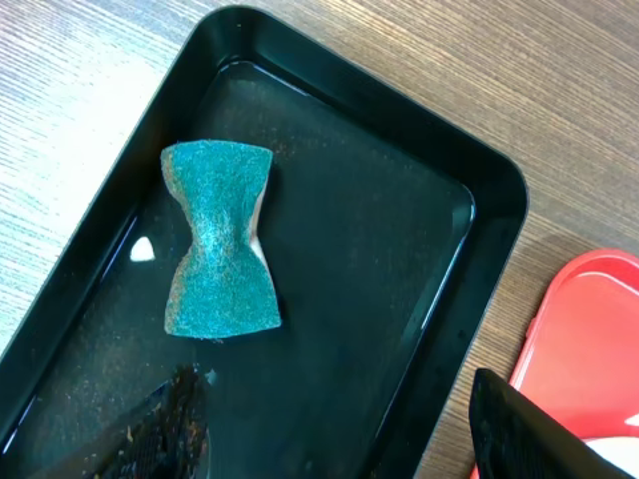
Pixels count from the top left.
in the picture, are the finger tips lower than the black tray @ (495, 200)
Yes.
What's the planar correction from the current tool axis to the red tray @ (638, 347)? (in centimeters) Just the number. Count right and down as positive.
[19.8, 11.5]
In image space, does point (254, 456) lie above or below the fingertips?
Below.
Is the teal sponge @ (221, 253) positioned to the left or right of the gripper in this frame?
left
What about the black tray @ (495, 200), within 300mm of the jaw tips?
Yes.
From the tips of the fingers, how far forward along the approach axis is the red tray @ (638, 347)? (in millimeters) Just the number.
151
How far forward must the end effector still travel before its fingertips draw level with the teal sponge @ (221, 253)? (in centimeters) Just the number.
9.9
